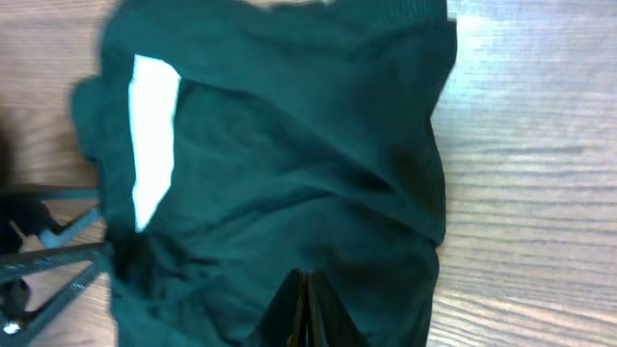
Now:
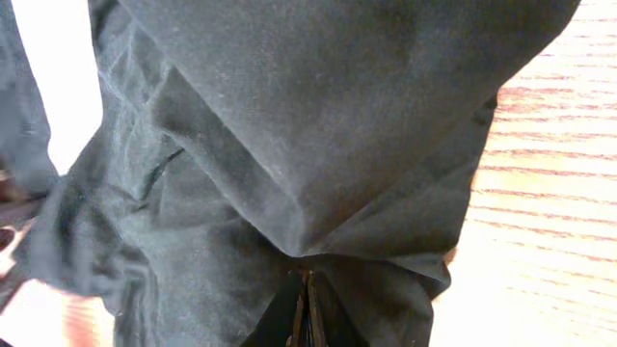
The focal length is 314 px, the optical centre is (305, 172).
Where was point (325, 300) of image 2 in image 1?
on the gripper
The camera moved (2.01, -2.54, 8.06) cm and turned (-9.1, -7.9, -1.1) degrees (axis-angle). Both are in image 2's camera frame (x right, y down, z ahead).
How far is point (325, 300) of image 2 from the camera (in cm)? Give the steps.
Same point in image 1: it moves with the camera, so can't triangulate
Estimated depth ≈ 7.1 cm
